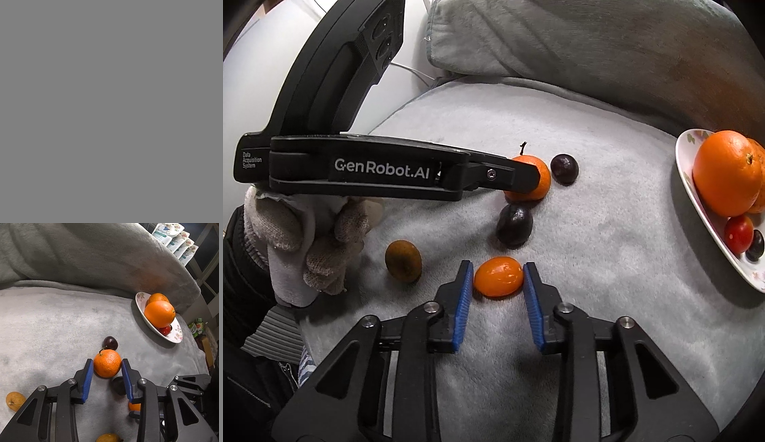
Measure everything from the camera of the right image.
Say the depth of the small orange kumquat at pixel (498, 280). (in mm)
111 mm
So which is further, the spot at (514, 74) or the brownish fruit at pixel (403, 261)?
The spot at (514, 74)
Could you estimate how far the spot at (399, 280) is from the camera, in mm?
127 mm
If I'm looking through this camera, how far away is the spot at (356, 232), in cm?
9.8 cm
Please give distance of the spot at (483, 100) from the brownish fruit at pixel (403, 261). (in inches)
10.0 in
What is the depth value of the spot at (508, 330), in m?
0.105 m
